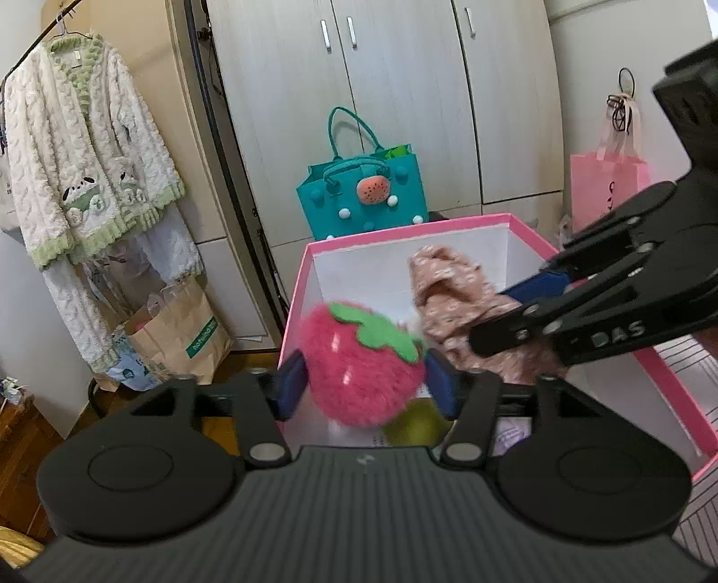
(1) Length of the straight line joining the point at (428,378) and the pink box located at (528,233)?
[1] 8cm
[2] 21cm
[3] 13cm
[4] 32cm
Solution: [2] 21cm
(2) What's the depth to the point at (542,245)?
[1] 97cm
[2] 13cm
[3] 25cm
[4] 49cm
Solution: [3] 25cm
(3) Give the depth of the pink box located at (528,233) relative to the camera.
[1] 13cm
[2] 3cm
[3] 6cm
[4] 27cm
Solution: [4] 27cm
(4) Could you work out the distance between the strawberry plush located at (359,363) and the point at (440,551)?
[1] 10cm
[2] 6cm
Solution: [1] 10cm
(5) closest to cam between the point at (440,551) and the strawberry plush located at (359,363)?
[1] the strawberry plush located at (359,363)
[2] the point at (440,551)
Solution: [2] the point at (440,551)
